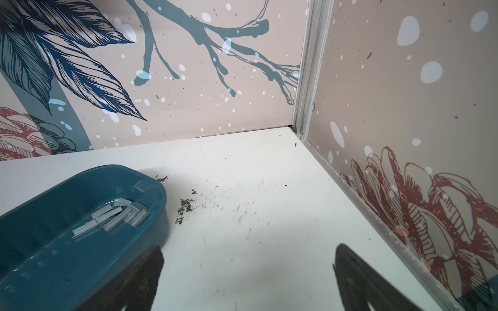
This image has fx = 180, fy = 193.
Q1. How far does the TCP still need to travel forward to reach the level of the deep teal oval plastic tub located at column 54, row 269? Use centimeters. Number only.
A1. 7.2

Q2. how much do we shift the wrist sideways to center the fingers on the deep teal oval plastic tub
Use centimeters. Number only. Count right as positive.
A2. -23.7

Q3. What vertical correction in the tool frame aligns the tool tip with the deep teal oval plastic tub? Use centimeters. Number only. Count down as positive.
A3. 12.9

